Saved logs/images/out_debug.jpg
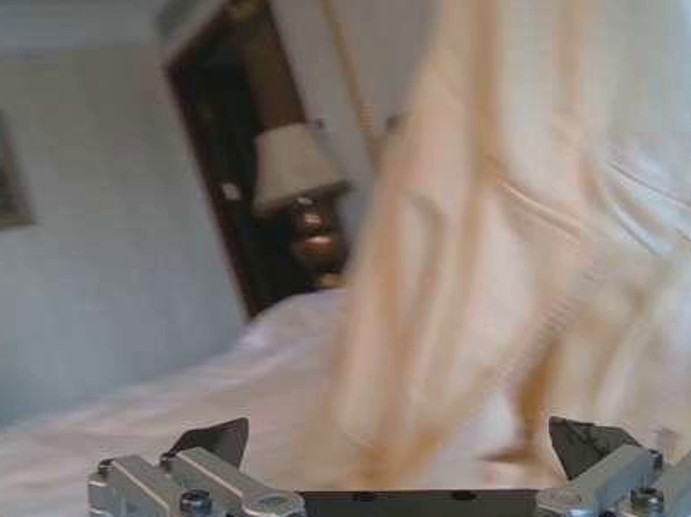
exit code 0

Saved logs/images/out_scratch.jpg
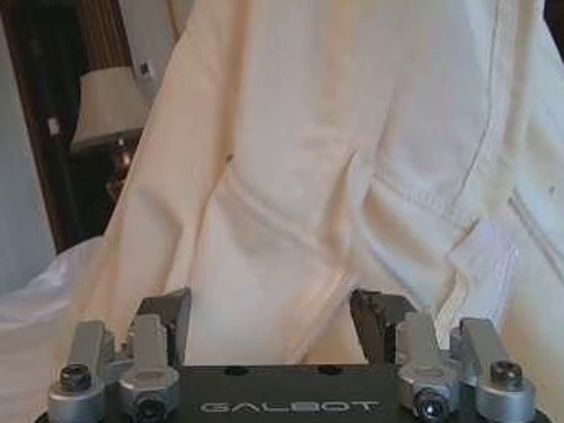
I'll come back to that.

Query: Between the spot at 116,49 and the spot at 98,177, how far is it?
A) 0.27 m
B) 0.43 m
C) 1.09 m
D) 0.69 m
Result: C) 1.09 m
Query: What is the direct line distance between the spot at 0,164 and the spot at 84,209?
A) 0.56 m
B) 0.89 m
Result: A) 0.56 m
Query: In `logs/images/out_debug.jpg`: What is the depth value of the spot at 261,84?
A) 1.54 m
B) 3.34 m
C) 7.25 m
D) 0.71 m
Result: B) 3.34 m
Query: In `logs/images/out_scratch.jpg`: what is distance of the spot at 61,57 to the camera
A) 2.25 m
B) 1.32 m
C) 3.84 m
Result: C) 3.84 m
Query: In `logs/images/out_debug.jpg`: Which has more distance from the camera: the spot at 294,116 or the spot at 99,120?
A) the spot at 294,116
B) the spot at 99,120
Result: B) the spot at 99,120
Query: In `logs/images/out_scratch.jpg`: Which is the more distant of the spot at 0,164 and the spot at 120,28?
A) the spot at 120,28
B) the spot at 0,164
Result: B) the spot at 0,164
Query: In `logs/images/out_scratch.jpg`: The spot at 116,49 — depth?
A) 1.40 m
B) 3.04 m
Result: B) 3.04 m
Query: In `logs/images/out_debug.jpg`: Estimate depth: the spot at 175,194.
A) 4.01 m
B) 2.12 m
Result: A) 4.01 m
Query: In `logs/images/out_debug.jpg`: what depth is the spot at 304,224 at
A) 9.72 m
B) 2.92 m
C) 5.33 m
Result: B) 2.92 m
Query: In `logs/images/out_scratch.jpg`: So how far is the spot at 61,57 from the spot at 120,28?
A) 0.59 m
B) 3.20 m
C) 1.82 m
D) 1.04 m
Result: D) 1.04 m
